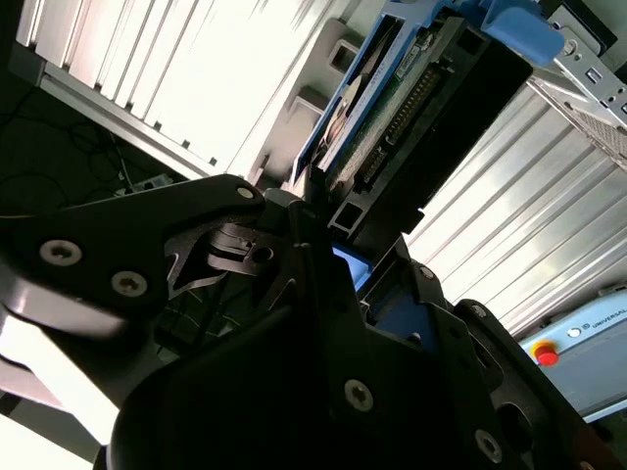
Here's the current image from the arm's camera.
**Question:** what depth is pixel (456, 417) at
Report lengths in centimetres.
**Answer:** I'd estimate 7.3 centimeters.

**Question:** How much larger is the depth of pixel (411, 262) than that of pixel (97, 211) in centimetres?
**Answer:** Something like 5.0 centimeters.

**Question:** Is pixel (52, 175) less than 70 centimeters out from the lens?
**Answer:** No

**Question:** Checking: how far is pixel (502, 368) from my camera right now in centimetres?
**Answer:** Maybe 10.7 centimeters.

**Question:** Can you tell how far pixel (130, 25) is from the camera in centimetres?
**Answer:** I'd say 42.3 centimeters.

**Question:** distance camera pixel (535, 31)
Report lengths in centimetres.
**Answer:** 10.2 centimeters.

